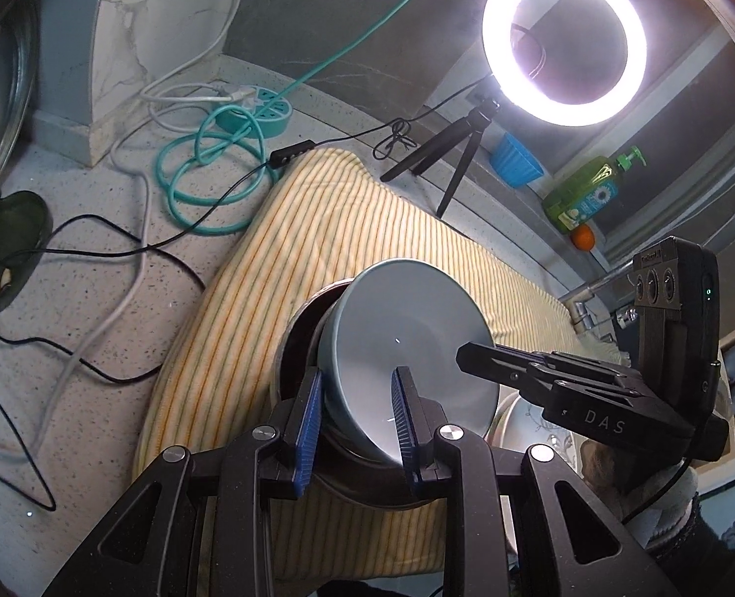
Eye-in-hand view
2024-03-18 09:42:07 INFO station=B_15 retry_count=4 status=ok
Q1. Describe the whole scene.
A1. A grey-blue bowl sits tilted among other round dishes on a striped cloth, with black gripper jaws reaching in from the bottom and another gripper marked DAS at the right. Cables lie across the speckled surface on the left. A bright ring light on a tripod, a blue container and a green pump bottle stand along the back.

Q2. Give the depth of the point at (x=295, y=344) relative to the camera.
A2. approx. 0.147 meters

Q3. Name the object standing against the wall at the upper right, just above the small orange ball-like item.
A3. It is a green pump bottle with a label on its front.

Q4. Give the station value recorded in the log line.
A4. B_15

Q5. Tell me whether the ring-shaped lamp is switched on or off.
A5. The ring-shaped lamp is switched on and glowing bright white.

